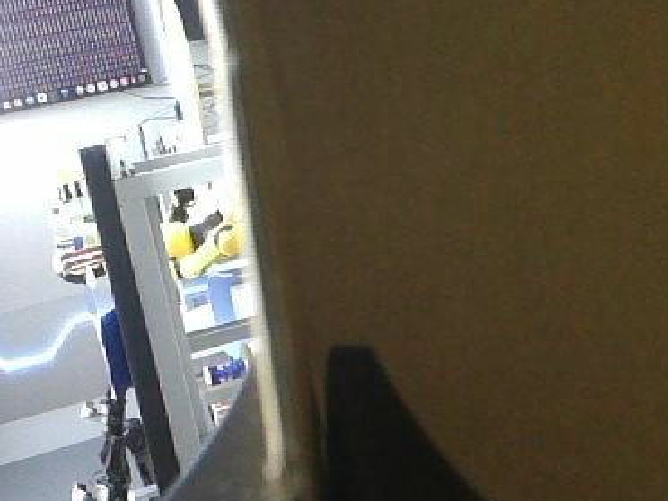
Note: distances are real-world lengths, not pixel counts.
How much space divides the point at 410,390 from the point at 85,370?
16.087ft

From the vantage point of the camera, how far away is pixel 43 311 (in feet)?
15.417

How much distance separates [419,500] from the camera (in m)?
0.082

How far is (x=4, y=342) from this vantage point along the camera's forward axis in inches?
184.82

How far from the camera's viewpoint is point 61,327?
15.570ft

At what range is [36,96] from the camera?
4341 millimetres

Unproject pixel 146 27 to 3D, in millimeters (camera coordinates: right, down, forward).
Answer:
(-952, -1131, 4415)

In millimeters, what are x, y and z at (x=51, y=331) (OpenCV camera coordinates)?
(-1502, 427, 4736)

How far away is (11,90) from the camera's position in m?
4.306

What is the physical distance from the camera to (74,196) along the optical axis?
3084mm

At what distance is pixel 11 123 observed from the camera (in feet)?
14.395

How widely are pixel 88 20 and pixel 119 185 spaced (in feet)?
9.396

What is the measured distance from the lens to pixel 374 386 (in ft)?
0.343

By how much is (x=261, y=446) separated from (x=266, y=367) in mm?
18

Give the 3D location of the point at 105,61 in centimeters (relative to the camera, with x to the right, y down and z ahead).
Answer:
(-115.0, -94.8, 437.7)
